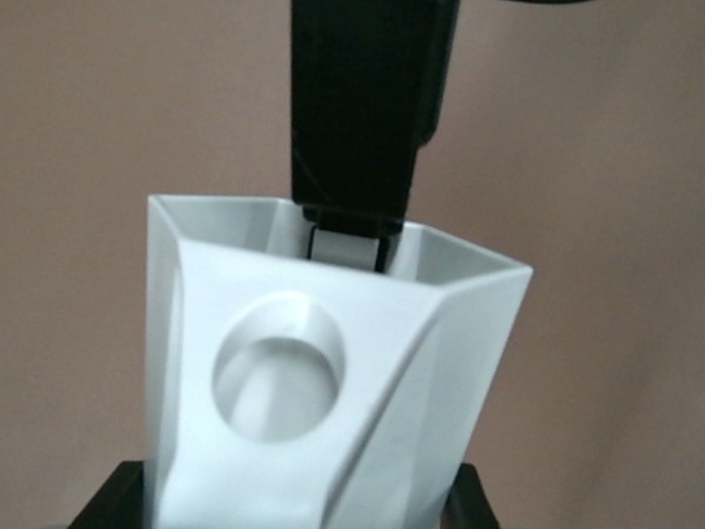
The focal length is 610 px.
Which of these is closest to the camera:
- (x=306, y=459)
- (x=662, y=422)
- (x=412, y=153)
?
(x=306, y=459)

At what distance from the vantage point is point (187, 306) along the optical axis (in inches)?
3.93

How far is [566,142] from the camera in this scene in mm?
602

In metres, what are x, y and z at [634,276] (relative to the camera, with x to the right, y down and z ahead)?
(0.276, 0.013, 0.600)

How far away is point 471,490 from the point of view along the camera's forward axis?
0.139 meters

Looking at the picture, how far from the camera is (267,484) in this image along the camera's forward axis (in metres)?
0.099

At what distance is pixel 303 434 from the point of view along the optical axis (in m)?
0.103

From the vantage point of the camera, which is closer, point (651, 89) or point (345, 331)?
point (345, 331)

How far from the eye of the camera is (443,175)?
592mm

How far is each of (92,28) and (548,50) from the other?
0.444 meters

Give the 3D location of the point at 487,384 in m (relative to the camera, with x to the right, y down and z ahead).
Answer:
(0.029, 0.026, 0.130)

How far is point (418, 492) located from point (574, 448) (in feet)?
1.723

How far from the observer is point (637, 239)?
1.975 ft

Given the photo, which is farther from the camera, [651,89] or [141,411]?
[651,89]

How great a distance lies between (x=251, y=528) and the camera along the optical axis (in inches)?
3.89

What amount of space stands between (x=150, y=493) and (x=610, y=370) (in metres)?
0.561

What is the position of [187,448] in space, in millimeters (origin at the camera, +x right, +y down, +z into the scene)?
(-28, 31, 100)

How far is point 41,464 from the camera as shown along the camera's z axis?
1.817 ft

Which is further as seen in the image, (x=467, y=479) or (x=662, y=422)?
(x=662, y=422)

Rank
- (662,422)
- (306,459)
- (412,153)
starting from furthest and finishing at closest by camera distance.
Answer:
(662,422) → (412,153) → (306,459)

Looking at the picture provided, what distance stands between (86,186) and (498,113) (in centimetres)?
40.3

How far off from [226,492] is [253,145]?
1.675 feet

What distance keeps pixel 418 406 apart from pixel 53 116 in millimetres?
573
